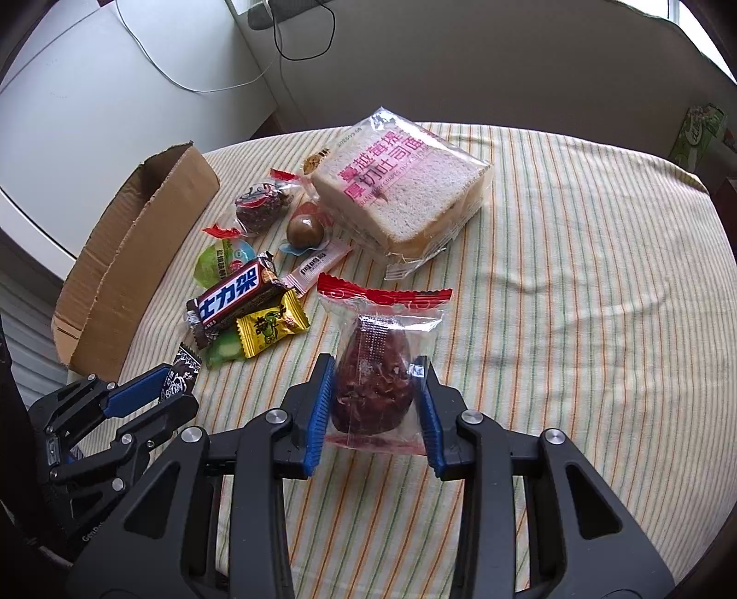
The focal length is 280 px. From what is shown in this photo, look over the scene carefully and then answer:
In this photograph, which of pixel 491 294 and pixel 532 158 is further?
pixel 532 158

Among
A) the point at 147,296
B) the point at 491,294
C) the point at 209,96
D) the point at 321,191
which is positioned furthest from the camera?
the point at 209,96

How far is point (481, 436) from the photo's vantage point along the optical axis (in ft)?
0.221

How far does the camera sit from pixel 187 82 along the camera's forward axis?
366 mm

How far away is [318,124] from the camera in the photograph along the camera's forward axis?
0.665 metres

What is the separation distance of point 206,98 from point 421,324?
0.649 metres

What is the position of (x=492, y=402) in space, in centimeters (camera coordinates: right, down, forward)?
(6.1, 5.6, 12.5)

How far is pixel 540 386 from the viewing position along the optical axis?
122 millimetres

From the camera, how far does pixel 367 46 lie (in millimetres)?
440

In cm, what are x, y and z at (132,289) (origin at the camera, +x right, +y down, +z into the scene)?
(-21.8, -0.1, 19.3)

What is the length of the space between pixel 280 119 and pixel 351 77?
254mm

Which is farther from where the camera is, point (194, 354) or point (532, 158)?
point (532, 158)

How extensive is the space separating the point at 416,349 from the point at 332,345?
0.240 ft

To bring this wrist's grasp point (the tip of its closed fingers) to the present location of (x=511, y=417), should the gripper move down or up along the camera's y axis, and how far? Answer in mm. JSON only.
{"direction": "down", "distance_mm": 27}

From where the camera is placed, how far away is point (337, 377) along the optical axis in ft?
0.333

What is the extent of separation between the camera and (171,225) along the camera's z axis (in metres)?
0.221

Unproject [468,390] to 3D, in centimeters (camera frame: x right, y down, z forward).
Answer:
(5.0, 5.1, 13.1)

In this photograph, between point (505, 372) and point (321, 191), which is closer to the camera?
point (505, 372)

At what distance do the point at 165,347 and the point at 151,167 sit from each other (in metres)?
0.274

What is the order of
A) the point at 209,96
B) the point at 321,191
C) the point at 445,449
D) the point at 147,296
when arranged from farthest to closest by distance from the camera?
the point at 209,96 > the point at 147,296 > the point at 321,191 > the point at 445,449

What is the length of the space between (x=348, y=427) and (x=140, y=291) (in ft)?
0.785

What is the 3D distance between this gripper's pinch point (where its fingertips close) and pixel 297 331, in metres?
0.060

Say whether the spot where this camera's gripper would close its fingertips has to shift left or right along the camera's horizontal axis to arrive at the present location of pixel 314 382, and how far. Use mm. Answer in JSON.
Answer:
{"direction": "left", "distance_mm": 21}

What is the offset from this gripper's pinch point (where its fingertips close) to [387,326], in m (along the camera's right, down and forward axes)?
(0.005, -0.024, -0.028)

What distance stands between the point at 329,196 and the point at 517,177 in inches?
5.70

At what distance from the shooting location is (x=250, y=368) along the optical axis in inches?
6.44

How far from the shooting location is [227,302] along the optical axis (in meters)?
0.169
